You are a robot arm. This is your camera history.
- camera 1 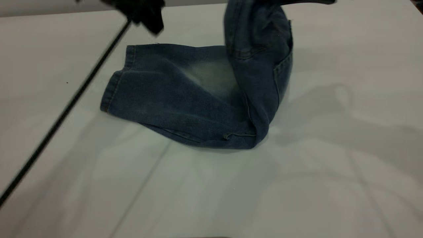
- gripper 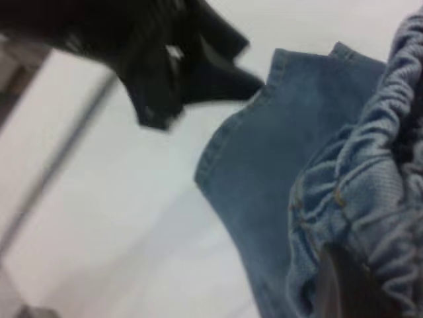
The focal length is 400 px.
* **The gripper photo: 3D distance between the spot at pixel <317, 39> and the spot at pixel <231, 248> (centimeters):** 24.0
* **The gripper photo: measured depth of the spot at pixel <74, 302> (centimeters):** 49.4
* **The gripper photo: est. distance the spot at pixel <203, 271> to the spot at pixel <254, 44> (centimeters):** 27.2
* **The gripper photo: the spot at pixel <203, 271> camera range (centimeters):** 40.4
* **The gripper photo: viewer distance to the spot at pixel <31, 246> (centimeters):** 59.8
